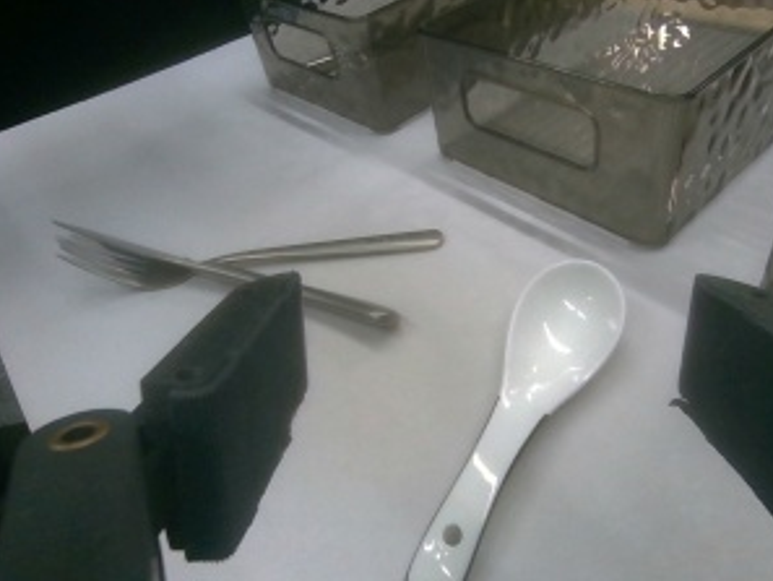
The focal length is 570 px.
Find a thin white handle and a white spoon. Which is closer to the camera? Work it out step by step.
Thin white handle: pixel (448, 548), depth ≈ 16.7 cm
White spoon: pixel (571, 308), depth ≈ 23.8 cm
Depths: 16.7 < 23.8
Closer: thin white handle
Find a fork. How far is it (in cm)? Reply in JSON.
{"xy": [136, 267], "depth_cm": 29.6}
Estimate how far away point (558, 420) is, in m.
0.205
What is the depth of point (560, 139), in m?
0.263
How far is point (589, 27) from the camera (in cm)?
39.7
